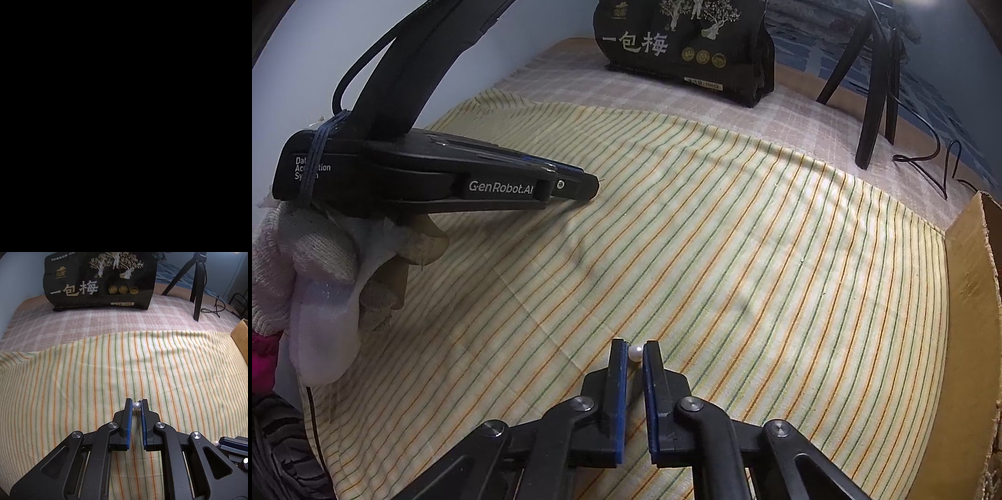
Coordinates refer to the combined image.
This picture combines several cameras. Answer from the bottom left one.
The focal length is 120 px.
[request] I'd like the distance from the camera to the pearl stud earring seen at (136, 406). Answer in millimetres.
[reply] Approx. 123 millimetres.
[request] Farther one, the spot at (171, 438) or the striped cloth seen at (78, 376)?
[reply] The striped cloth seen at (78, 376).
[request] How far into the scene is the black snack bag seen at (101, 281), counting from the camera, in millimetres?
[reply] Approx. 163 millimetres.
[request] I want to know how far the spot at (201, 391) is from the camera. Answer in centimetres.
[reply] Approx. 13.7 centimetres.
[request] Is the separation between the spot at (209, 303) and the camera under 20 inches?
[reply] Yep.
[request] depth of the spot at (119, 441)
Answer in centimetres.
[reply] Approx. 7.0 centimetres.
